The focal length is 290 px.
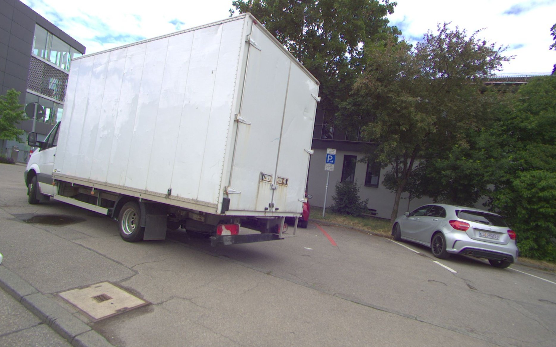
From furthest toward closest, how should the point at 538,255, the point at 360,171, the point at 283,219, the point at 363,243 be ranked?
the point at 360,171, the point at 538,255, the point at 363,243, the point at 283,219

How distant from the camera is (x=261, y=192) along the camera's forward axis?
14.4 feet

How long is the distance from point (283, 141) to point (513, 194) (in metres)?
9.69

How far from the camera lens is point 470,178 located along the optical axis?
1031 centimetres

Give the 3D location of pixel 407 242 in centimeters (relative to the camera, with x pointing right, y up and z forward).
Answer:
(469, -241, 1058)

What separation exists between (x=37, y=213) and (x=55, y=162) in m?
1.23

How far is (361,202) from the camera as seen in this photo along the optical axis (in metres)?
18.1

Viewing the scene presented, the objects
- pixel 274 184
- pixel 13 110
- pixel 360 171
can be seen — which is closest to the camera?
pixel 274 184

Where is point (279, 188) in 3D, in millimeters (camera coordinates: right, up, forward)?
(20, -244, 4822)

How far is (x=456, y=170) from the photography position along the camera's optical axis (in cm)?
1076

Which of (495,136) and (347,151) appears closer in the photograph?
(495,136)

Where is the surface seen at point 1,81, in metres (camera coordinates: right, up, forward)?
(-22.90, 7.30, 24.31)

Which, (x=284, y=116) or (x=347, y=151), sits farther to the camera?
(x=347, y=151)

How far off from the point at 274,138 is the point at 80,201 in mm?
5337

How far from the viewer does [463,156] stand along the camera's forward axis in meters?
10.6

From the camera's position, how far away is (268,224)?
516 centimetres

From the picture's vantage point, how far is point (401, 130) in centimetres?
1094

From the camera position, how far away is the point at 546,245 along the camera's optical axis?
10191 mm

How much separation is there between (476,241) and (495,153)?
477 cm

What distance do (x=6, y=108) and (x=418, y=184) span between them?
2900 centimetres

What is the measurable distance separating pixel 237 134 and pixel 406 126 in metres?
8.39

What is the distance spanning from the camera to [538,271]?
318 inches

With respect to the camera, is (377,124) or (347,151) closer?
(377,124)
